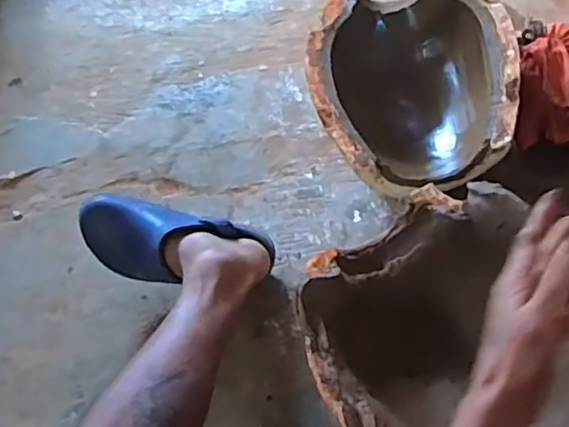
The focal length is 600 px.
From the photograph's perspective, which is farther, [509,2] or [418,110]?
[509,2]

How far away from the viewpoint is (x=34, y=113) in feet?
3.75

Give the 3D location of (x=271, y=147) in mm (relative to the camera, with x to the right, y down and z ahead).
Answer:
(-14, -106, 1010)

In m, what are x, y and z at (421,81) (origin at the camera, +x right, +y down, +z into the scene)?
(0.220, -0.209, 0.938)

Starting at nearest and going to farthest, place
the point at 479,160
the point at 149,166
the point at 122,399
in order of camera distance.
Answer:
the point at 122,399 < the point at 479,160 < the point at 149,166

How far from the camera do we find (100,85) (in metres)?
1.15

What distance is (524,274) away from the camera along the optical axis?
1.397 ft

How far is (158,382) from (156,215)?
0.28 metres

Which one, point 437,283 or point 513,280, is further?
point 437,283

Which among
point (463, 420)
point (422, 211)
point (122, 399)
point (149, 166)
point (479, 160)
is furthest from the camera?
point (149, 166)

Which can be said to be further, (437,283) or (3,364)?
(3,364)

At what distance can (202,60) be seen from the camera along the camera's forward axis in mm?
1131

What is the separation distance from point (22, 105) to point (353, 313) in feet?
2.49

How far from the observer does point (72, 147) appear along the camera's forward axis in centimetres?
109.3

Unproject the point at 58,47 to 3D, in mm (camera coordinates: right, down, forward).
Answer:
(-400, -301, 1206)

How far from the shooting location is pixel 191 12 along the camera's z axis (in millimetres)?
1206

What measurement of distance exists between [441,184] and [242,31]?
1.716 feet

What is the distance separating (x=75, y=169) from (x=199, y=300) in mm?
450

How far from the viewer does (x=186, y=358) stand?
647mm

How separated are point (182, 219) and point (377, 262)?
11.00 inches

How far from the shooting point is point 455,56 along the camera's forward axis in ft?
3.03

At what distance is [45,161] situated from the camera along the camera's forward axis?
3.571 ft

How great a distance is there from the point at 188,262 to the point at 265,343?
153mm
